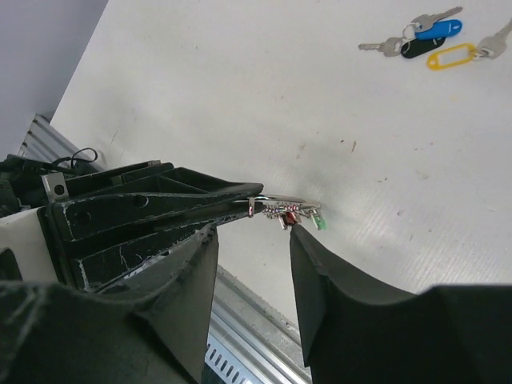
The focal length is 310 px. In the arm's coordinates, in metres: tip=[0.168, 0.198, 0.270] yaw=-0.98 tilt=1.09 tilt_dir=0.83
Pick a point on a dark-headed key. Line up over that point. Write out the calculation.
Dark-headed key: at (416, 48)
Going straight down, the gripper lands at: (345, 239)
Gap right in the image ≈ 0.095 m
Gap up in the image ≈ 0.225 m
Image right, in the arm's axes = (cos(yaw), sin(yaw)) = (cos(-0.98), sin(-0.98)) = (0.557, -0.830)
Image up, in the arm's axes = (-sin(yaw), cos(yaw)) = (0.830, 0.557)
Move = gap right × image right + gap up × image up = 0.095 × (0.557, -0.830) + 0.225 × (0.830, 0.557) = (0.240, 0.046) m
Target = tip + move = (0.168, 0.198) + (0.240, 0.046) = (0.408, 0.244) m
Length of the move = √(0.240² + 0.046²) = 0.244 m
Lined up before the move (within 0.02 m)? 0.244 ≥ 0.02, so no
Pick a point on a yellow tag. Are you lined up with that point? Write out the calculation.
Yellow tag: at (452, 58)
Going straight down, the gripper lands at: (345, 239)
Gap right in the image ≈ 0.131 m
Gap up in the image ≈ 0.204 m
Image right, in the arm's axes = (cos(yaw), sin(yaw)) = (cos(-0.98), sin(-0.98)) = (0.557, -0.830)
Image up, in the arm's axes = (-sin(yaw), cos(yaw)) = (0.830, 0.557)
Move = gap right × image right + gap up × image up = 0.131 × (0.557, -0.830) + 0.204 × (0.830, 0.557) = (0.242, 0.005) m
Target = tip + move = (0.168, 0.198) + (0.242, 0.005) = (0.410, 0.203) m
Length of the move = √(0.242² + 0.005²) = 0.242 m
Lined up (within 0.02 m)? 0.242 ≥ 0.02, so no
